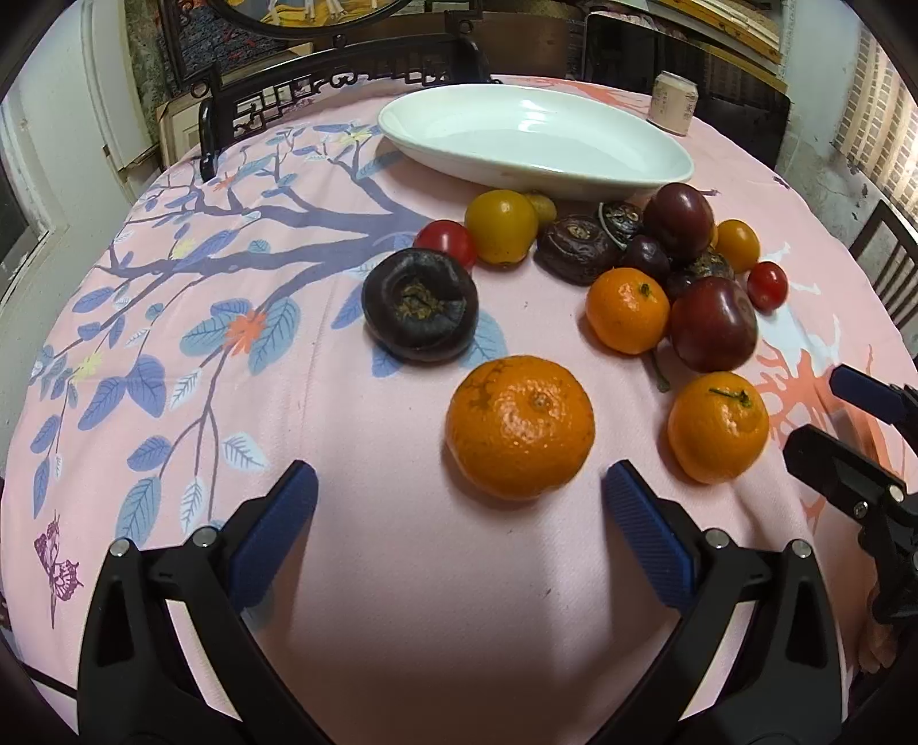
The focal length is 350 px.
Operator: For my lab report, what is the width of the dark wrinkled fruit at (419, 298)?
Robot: 4 cm
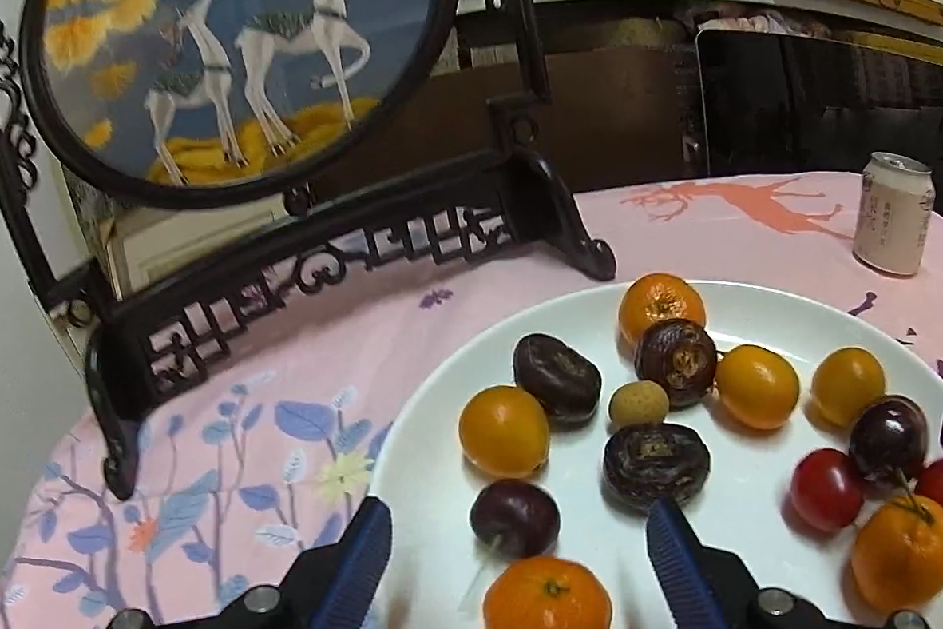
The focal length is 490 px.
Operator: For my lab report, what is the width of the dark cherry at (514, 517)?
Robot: 3 cm
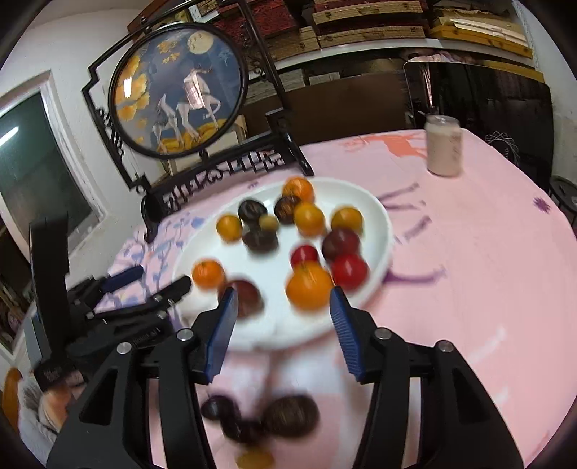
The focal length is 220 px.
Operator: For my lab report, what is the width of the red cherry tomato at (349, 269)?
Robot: 3 cm
